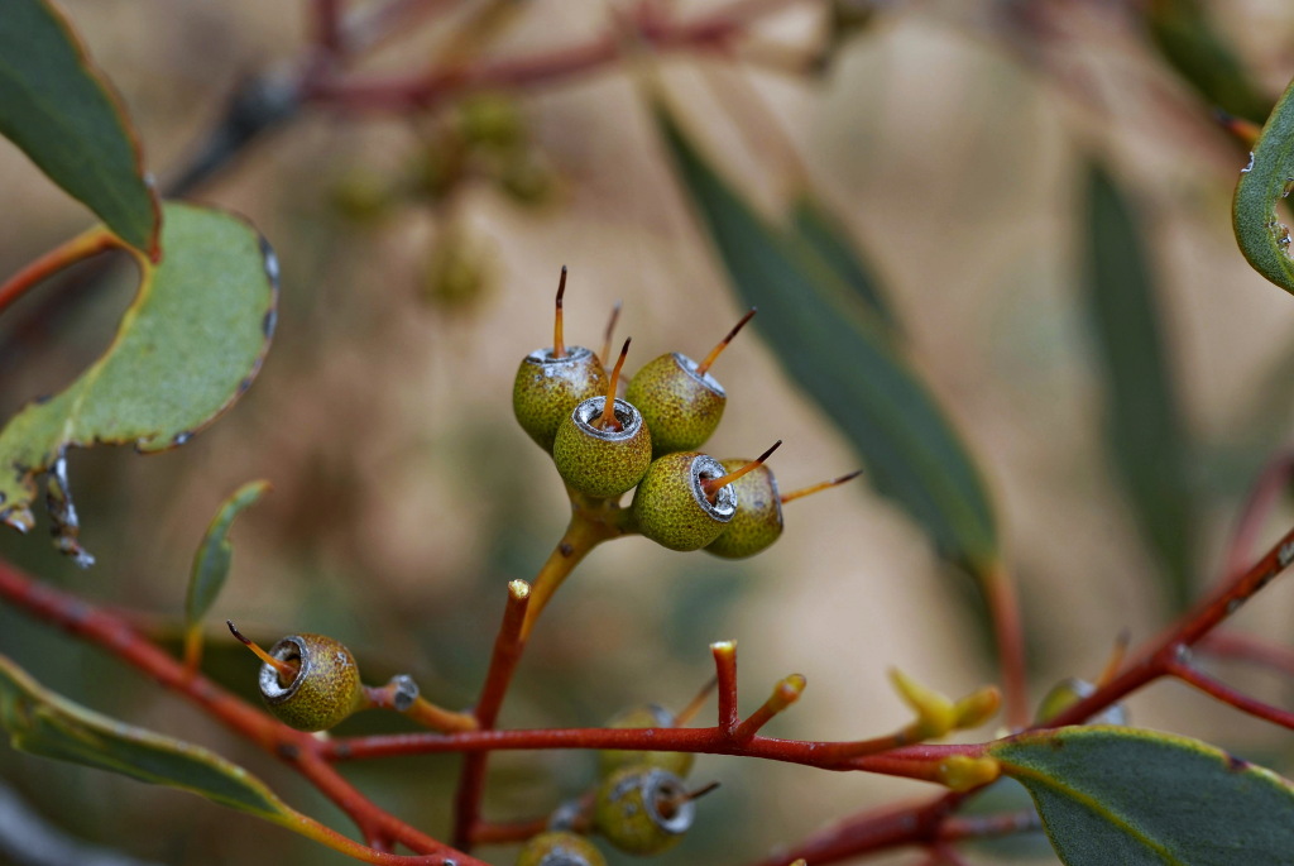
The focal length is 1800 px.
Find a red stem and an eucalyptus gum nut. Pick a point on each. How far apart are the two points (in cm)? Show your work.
Red stem: at (490, 709), depth ~ 13.9 cm
Eucalyptus gum nut: at (683, 501), depth ~ 13.3 cm
Offset in the image plane ~ 2.2 cm
Depth offset = 13.9 - 13.3 = 0.6 cm
Straight-line distance = sqrt(offset in the image plane**2 + depth offset**2) = sqrt(2.2**2 + 0.6**2) = 2.3 cm
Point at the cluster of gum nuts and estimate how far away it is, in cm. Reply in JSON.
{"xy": [650, 444], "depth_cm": 13.6}
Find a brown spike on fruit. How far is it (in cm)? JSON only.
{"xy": [610, 392], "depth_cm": 13.1}
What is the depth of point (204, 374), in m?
0.15
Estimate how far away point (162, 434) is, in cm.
14.9
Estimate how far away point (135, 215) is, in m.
0.15
